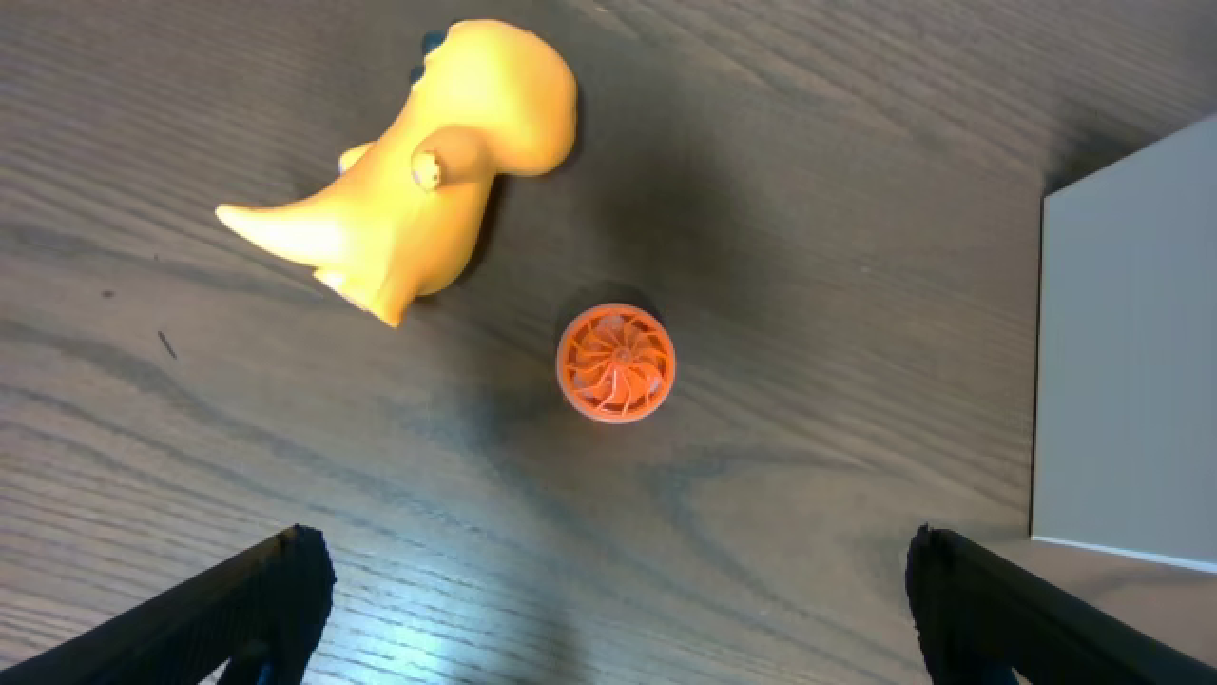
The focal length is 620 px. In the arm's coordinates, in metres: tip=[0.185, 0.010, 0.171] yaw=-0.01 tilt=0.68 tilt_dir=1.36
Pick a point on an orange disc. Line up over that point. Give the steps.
Orange disc: at (615, 345)
Going straight down, the gripper lands at: (544, 501)
Error right in the picture ≈ 0.025 m
Error up in the picture ≈ 0.066 m
Picture right, in the arm's axes = (cos(yaw), sin(yaw)) = (cos(-0.01), sin(-0.01)) = (1.000, -0.010)
Picture up, in the arm's axes = (-sin(yaw), cos(yaw)) = (0.010, 1.000)
Move = error right * picture right + error up * picture up = 0.025 * (1.000, -0.010) + 0.066 * (0.010, 1.000) = (0.026, 0.066) m
Target = tip + move = (0.185, 0.010) + (0.026, 0.066) = (0.211, 0.076) m
Distance to move = sqrt(0.026^2 + 0.066^2) = 0.071 m
Lined up already (within 0.02 m)? 0.071 >= 0.02, so no
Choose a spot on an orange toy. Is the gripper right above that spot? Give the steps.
Orange toy: at (383, 229)
Going straight down, the gripper lands at: (544, 501)
Error right in the picture ≈ -0.066 m
Error up in the picture ≈ 0.098 m
Picture right, in the arm's axes = (cos(yaw), sin(yaw)) = (cos(-0.01), sin(-0.01)) = (1.000, -0.010)
Picture up, in the arm's axes = (-sin(yaw), cos(yaw)) = (0.010, 1.000)
Move = error right * picture right + error up * picture up = -0.066 * (1.000, -0.010) + 0.098 * (0.010, 1.000) = (-0.065, 0.099) m
Target = tip + move = (0.185, 0.010) + (-0.065, 0.099) = (0.120, 0.109) m
Distance to move = sqrt((-0.065)^2 + 0.099^2) = 0.118 m
Lined up (within 0.02 m)? 0.118 >= 0.02, so no
